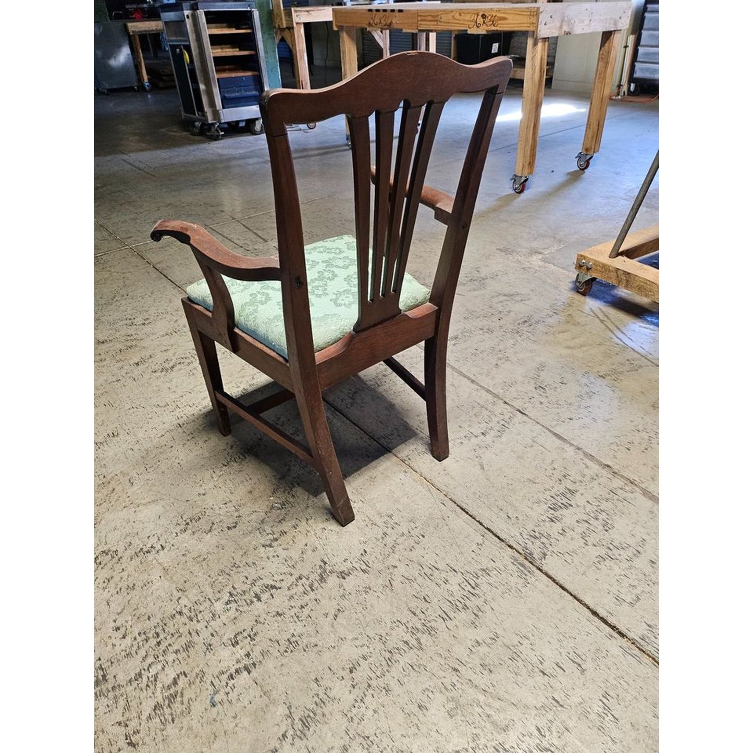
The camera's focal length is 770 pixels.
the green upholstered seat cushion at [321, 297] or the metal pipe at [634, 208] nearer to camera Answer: The green upholstered seat cushion.
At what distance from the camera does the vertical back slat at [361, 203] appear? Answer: Roughly 1.37m.
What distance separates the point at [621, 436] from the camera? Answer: Roughly 1.99m.
